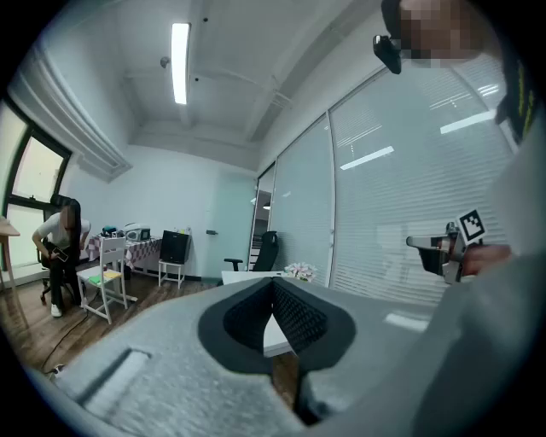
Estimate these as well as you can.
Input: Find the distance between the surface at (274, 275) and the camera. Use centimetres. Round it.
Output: 110 centimetres
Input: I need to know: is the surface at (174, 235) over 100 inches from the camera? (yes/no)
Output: no
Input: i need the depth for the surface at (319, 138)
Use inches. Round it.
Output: 46 inches
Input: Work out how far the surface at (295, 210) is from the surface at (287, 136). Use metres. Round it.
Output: 1.31 metres
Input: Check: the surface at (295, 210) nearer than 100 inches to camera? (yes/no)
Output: yes
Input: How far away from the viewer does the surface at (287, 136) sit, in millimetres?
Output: 1862 millimetres
